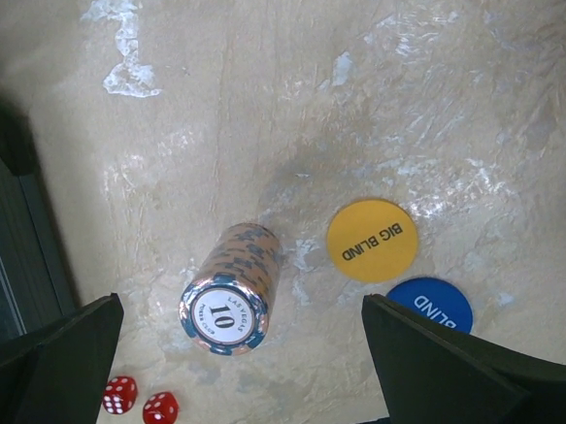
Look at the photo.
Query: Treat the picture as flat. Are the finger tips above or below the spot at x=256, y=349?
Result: above
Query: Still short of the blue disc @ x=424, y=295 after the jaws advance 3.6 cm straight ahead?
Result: yes
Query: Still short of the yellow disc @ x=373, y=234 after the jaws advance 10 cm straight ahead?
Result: no
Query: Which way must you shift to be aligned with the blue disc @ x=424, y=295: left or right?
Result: right
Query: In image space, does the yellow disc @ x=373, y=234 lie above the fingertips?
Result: yes
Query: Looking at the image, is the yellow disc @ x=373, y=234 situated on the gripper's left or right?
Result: right
